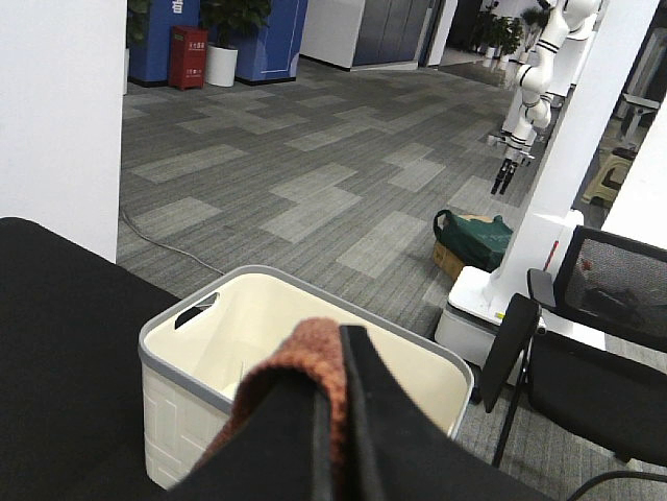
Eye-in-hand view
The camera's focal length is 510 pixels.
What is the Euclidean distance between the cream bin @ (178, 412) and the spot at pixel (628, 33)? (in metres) roughly 1.689 metres
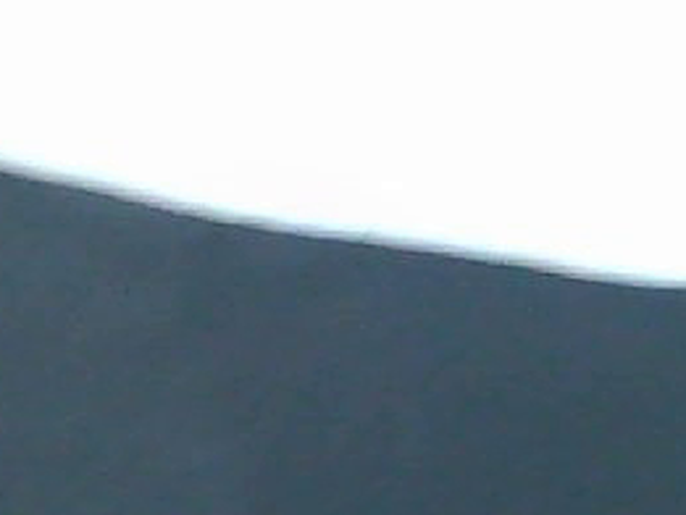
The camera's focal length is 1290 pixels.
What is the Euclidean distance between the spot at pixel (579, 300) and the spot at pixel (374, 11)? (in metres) roughly 0.350 metres
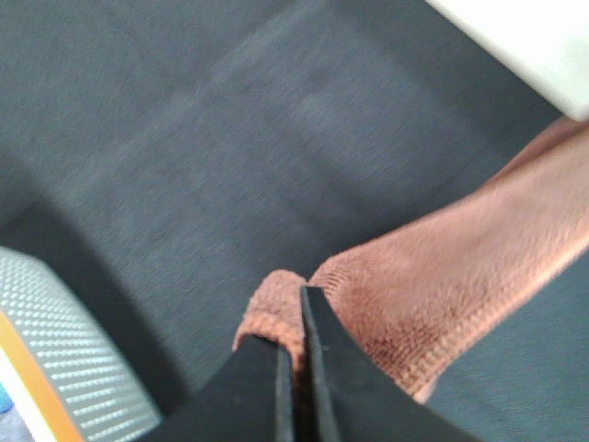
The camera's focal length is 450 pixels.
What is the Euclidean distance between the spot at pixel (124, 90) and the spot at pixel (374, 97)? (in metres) roughly 0.257 metres
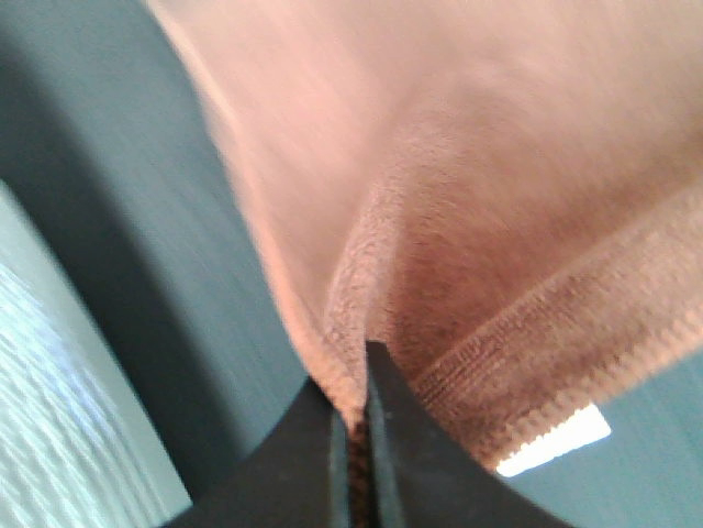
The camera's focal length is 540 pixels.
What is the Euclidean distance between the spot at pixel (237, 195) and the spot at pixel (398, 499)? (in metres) roughly 0.227 metres
